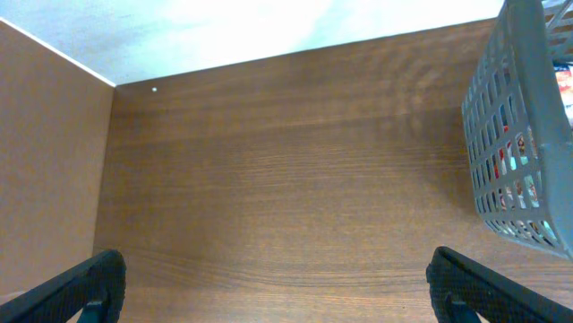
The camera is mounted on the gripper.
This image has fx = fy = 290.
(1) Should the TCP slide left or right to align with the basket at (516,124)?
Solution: The basket at (516,124)? right.
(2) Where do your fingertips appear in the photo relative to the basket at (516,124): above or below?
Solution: In the photo, the fingertips are below the basket at (516,124).
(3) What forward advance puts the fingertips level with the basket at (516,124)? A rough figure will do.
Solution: Around 14 cm forward.
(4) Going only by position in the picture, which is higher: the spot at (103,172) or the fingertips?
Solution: The spot at (103,172) is higher in the picture.
